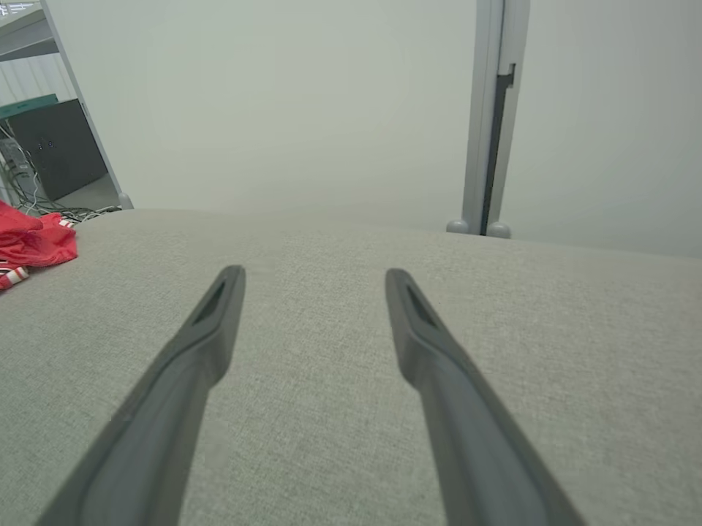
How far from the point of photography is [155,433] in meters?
0.058

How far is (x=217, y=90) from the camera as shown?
0.716 m

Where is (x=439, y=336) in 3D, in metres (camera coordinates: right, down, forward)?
(0.019, 0.016, 0.082)

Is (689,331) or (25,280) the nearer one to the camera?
(689,331)

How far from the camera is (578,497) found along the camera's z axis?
0.551 feet

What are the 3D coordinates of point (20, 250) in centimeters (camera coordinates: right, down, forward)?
(-39.0, -1.4, 37.7)

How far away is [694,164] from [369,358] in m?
0.571

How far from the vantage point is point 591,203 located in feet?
1.925

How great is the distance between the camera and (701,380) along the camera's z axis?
216 mm

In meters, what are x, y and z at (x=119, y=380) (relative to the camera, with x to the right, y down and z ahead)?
(-0.167, 0.085, 0.241)

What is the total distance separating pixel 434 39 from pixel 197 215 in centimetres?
44.5

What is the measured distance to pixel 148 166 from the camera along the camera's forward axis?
91.9 cm

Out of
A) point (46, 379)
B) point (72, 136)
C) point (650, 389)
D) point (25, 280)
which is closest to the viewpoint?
point (650, 389)

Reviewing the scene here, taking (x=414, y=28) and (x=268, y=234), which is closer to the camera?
(x=268, y=234)

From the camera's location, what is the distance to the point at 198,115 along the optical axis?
766mm

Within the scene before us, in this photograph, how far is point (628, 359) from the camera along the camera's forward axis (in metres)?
0.232

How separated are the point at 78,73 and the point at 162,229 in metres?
0.711

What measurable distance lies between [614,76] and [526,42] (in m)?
0.125

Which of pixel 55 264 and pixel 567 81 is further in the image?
pixel 567 81

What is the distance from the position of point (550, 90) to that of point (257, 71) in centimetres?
50.0

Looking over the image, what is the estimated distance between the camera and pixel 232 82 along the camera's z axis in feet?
2.272

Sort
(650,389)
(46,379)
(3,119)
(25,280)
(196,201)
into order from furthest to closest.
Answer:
(3,119) → (196,201) → (25,280) → (46,379) → (650,389)

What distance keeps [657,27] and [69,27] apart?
1.136 m
